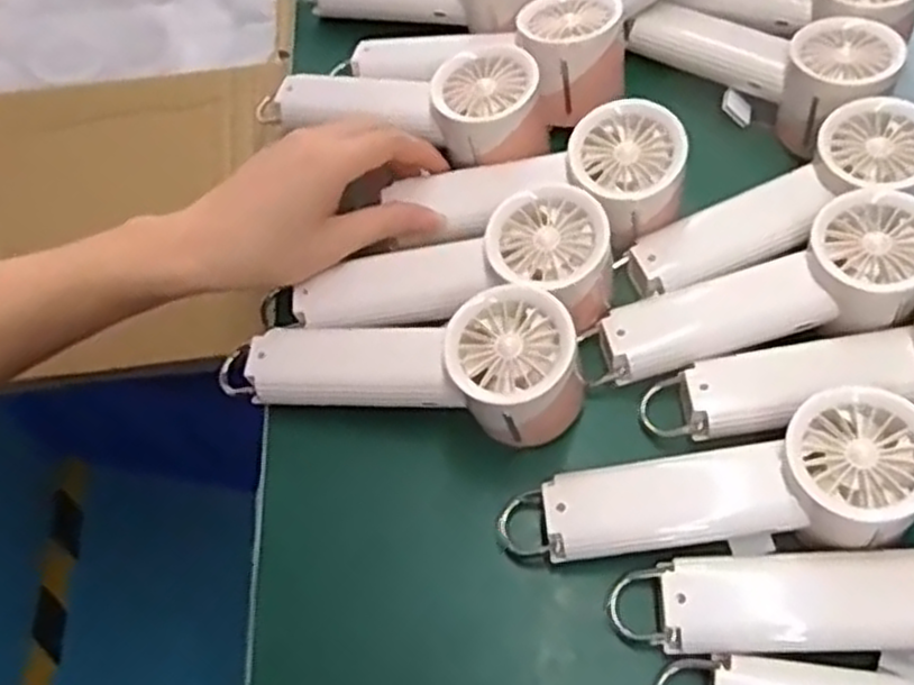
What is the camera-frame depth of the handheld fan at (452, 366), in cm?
42.8
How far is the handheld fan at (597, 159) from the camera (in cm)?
47.6
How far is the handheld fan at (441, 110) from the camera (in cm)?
50.7
